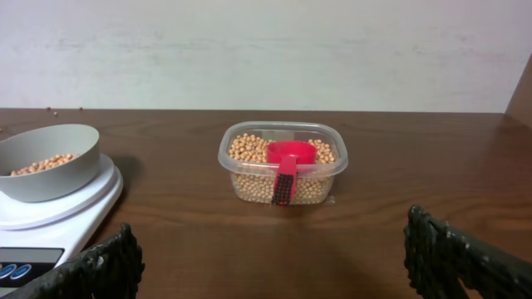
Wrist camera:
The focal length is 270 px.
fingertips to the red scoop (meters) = 0.230
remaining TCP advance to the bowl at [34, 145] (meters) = 0.244
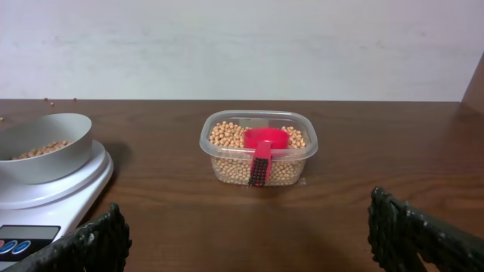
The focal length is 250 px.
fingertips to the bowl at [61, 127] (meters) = 0.383
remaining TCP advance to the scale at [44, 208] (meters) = 0.152
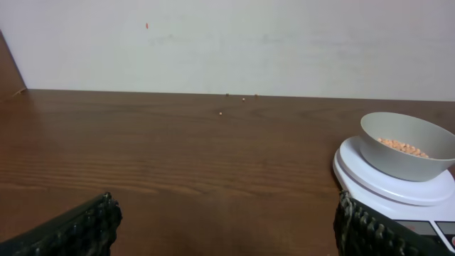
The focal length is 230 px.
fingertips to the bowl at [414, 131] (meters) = 0.378
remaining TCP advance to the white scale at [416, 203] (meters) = 0.137
